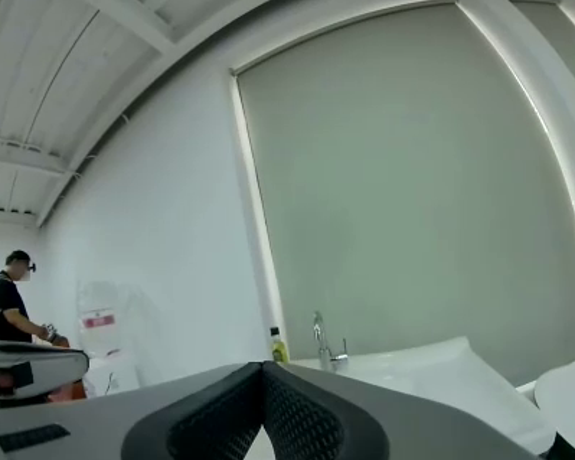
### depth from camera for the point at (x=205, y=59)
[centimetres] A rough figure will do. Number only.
119

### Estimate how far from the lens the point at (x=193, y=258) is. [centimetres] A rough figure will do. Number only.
103

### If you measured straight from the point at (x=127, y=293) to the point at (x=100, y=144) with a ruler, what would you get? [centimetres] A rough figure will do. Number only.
146

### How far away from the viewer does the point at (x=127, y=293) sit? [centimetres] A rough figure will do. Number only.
121

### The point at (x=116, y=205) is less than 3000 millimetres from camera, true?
yes

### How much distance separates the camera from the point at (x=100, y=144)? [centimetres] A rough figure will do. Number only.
158

